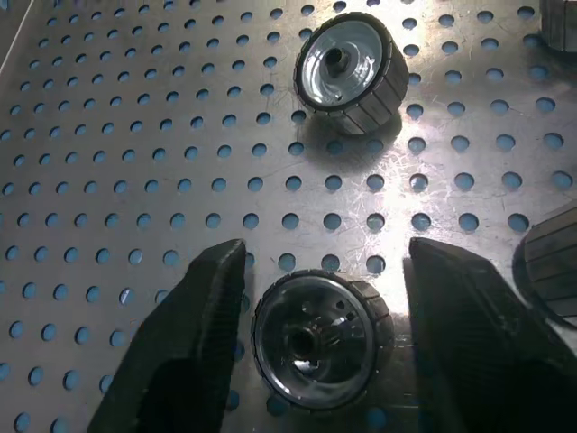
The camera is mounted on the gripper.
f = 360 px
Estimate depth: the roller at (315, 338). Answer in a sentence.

From the viewpoint of this photo, the roller at (315, 338) is 88 mm away.

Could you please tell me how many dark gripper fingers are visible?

There are two dark gripper fingers visible.

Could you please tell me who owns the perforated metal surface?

Sorry, the photo can't show that.

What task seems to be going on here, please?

The gripper seems to be about to pick up a small wheel-like object from the metal surface.

